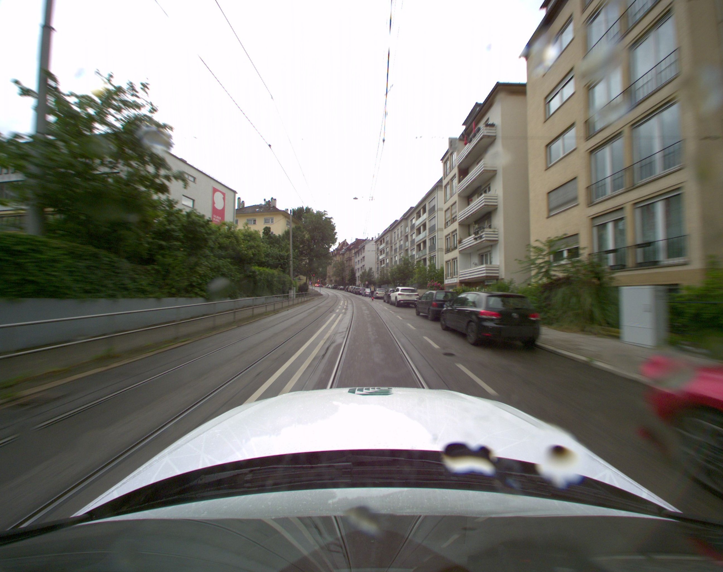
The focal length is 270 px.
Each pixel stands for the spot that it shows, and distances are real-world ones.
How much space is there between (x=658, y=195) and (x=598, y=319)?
454 centimetres

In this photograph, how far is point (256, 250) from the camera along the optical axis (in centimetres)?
1891

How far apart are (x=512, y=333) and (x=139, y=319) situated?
1188 centimetres

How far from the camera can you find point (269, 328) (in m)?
10.3

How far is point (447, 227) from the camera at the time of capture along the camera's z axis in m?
28.9

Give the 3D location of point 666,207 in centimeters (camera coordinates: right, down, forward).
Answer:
(982, -248, 886)

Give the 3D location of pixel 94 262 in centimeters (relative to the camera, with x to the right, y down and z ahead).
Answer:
(-801, -63, 796)

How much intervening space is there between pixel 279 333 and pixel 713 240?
43.1 ft

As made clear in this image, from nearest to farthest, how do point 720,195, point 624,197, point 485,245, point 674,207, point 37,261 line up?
point 37,261, point 720,195, point 674,207, point 624,197, point 485,245

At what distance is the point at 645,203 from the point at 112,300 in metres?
18.0

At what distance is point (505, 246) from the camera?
20181 mm

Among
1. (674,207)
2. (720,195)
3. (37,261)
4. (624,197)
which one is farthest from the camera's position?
(624,197)

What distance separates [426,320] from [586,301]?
5637 mm

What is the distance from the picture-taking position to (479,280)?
24.0m

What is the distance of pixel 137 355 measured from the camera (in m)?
6.08

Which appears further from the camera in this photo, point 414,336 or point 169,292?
point 169,292

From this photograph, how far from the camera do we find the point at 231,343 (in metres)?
7.47

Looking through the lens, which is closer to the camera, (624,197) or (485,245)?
(624,197)

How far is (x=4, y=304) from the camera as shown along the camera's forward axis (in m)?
5.86

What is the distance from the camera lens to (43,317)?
657 centimetres

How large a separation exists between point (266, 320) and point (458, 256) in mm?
19488

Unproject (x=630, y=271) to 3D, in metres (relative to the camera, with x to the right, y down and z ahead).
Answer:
(9.47, -0.47, 9.70)

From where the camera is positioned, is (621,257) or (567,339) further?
(621,257)
